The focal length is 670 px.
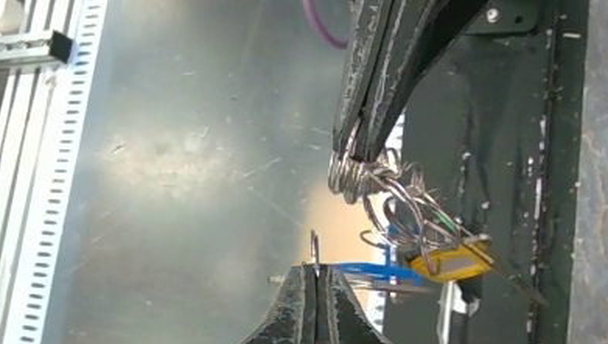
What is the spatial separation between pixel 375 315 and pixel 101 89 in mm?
383

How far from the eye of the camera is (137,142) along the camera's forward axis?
2.226 ft

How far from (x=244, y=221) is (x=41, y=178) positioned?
25.8 centimetres

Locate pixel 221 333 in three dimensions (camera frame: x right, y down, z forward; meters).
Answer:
(-0.072, 0.143, 0.588)

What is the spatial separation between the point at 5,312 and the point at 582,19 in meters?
0.618

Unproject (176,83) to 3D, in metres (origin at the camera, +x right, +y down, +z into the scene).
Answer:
(-0.126, -0.088, 0.677)

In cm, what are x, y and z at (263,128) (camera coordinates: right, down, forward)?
(-3.7, -4.0, 62.1)

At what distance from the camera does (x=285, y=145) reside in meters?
0.607

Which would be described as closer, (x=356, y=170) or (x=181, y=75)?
(x=356, y=170)

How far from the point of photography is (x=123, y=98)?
70.0cm

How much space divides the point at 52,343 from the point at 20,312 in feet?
0.180

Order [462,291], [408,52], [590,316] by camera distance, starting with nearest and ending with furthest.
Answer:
1. [408,52]
2. [590,316]
3. [462,291]

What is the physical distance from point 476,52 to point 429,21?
406mm

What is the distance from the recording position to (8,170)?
2.446 ft

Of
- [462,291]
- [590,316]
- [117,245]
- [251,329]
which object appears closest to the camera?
[590,316]

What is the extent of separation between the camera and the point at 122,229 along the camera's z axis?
660 millimetres

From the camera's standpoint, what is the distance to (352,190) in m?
0.188

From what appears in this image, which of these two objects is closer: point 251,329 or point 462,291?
point 462,291

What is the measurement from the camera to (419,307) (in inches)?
20.40

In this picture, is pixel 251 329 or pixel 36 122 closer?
pixel 251 329

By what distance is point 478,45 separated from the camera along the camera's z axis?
0.553m

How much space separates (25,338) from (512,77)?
53.0 centimetres

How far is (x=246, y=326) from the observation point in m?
0.580
